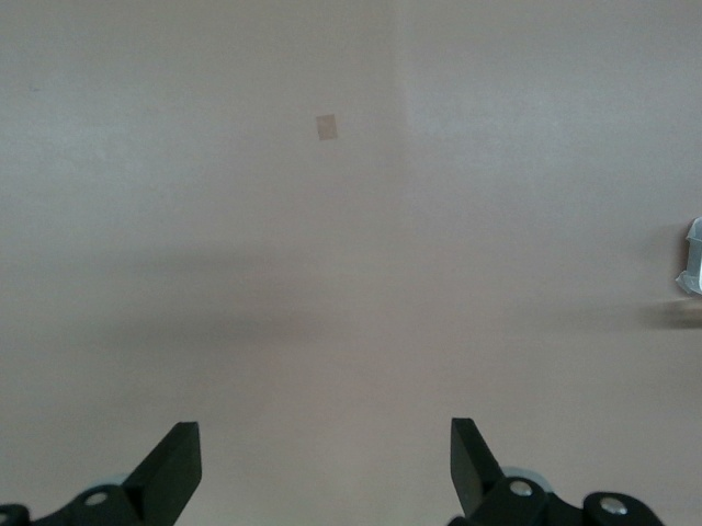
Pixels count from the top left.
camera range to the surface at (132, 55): 52 centimetres.
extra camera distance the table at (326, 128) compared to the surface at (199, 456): 38 centimetres.
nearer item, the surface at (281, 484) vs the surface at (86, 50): The surface at (86, 50).
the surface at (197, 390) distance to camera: 61 centimetres.
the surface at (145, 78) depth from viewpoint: 53 centimetres.
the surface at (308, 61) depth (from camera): 53 centimetres.
